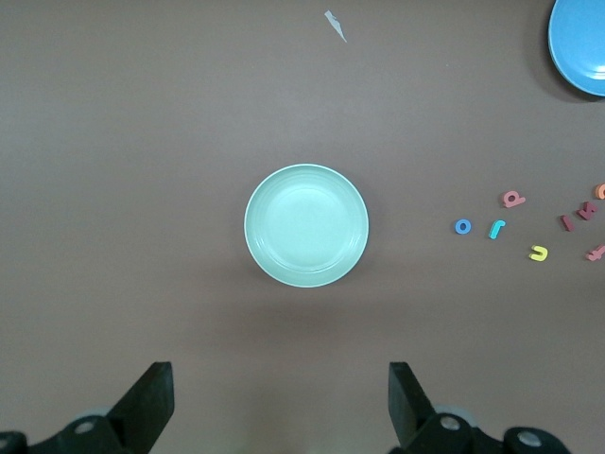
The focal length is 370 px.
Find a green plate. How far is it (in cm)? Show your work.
Position in the image: (305, 221)
Endpoints: (244, 225), (368, 225)
Apparent size = 368 - 244 = 124 px
Physical size ≈ 19.6 cm
Depth = focal length * physical size / apparent size = 370 * 19.6 / 124 = 58.5 cm
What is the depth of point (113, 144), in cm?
59.6
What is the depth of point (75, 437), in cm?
9.8
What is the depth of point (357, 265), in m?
0.614
